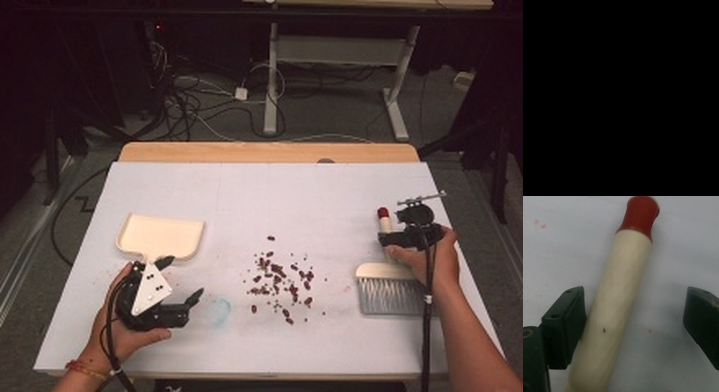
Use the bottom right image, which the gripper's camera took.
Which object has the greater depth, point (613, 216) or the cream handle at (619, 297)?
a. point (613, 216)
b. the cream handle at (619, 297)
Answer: a
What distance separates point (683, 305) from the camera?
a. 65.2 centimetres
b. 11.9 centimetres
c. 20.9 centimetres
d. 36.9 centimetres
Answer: b
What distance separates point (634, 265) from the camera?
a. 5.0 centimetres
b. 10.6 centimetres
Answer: b
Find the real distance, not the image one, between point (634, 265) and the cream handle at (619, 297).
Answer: 2.2 centimetres.
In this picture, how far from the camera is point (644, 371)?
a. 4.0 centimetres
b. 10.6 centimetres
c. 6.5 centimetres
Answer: b
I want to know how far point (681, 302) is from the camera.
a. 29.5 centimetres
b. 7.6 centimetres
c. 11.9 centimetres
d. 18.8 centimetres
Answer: c
